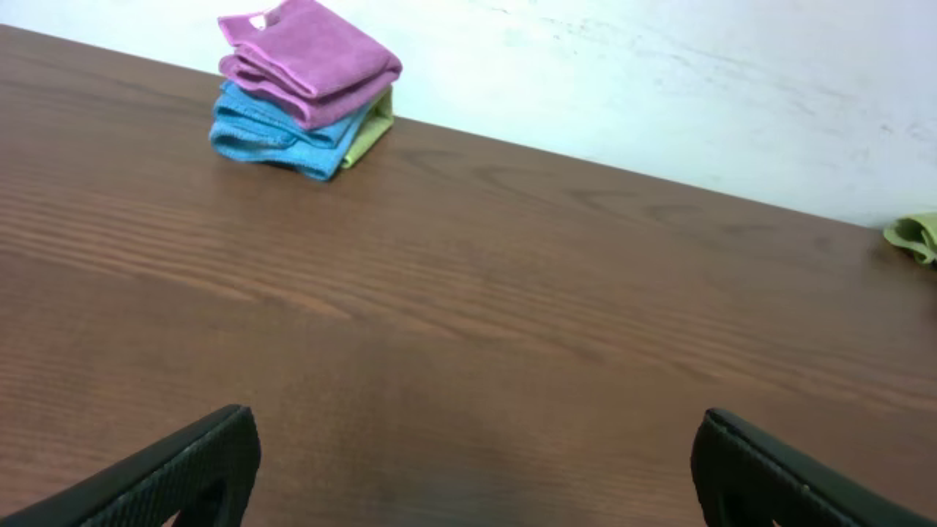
Query: Camera-to-cloth at column 255, row 136 range, in m? Number only.
Result: 0.418
Query: Do we move right or left to line up with the cloth at column 255, row 136?
Result: left
